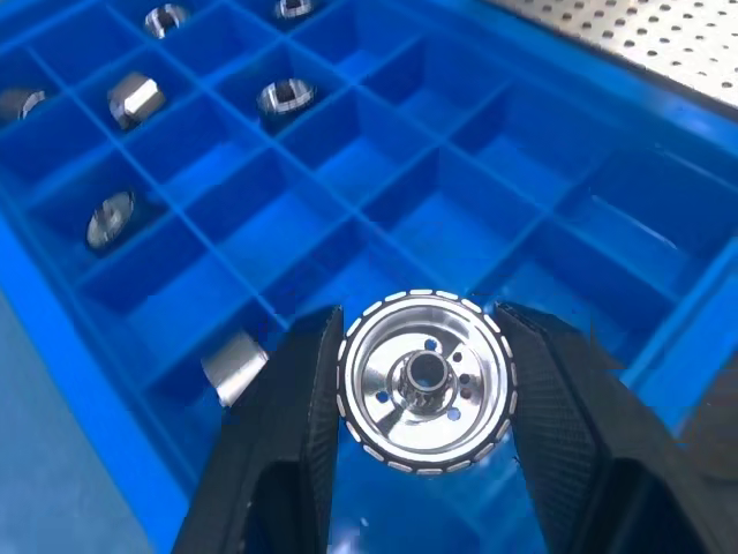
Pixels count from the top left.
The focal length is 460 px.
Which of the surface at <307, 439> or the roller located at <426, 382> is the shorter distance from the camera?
the surface at <307, 439>
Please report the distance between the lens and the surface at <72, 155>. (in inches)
9.5 in
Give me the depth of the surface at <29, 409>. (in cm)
19.5 cm
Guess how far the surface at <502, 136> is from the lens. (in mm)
228 mm
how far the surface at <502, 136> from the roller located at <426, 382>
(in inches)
6.9 in
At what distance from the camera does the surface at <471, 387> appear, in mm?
92 mm
